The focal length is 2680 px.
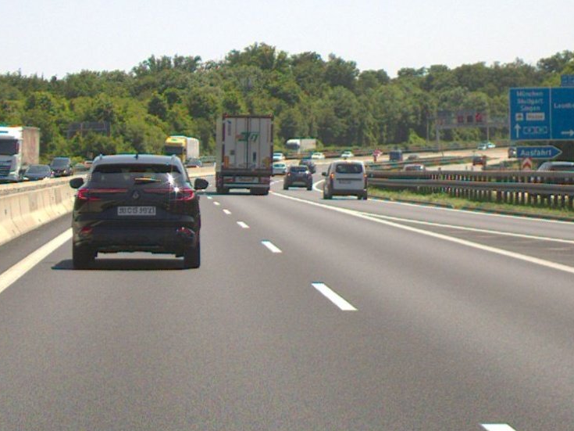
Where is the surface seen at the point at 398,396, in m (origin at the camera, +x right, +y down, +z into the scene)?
(0.71, 1.14, 17.05)

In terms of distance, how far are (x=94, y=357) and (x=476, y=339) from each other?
12.5ft

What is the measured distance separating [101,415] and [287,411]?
1.20m

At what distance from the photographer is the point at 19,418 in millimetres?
15373

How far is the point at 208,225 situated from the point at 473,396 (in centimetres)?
1901

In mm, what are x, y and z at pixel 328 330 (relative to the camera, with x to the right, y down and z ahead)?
(360, 991, 23372)

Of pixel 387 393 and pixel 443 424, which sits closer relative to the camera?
pixel 443 424

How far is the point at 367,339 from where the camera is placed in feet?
72.9

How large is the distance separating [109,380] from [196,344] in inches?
133

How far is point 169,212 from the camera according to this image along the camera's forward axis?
35753mm

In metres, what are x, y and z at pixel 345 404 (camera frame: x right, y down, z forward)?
(0.36, 1.14, 16.35)

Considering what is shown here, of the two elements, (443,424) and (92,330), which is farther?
(92,330)

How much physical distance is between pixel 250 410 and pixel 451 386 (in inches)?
84.4

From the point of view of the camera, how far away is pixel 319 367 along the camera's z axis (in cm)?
1929

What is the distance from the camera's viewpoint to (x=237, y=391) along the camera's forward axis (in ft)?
56.1

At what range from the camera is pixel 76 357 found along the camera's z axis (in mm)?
19871

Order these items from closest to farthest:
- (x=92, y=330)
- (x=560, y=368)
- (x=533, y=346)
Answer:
(x=560, y=368) < (x=533, y=346) < (x=92, y=330)

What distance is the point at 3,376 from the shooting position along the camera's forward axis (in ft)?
59.8

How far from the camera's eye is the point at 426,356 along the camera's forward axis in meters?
20.3

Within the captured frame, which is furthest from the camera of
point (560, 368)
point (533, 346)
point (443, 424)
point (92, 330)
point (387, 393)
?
point (92, 330)

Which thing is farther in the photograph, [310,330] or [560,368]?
[310,330]

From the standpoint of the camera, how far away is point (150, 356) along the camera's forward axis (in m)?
20.0

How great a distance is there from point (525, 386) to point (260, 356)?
2824 millimetres
